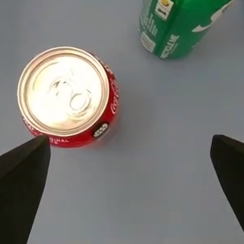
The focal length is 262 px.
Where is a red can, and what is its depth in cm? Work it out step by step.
Location: (66, 97)
Opposite edges: (68, 47), (68, 147)
Span in pixels = 147 − 47 = 100 px
Actual span ≈ 6.0 cm
Depth = focal length × actual span / span in pixels = 262 × 6.0 / 100 = 15.7 cm
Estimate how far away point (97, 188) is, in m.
0.258
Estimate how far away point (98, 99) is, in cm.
15.0
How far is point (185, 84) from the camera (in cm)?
27.5
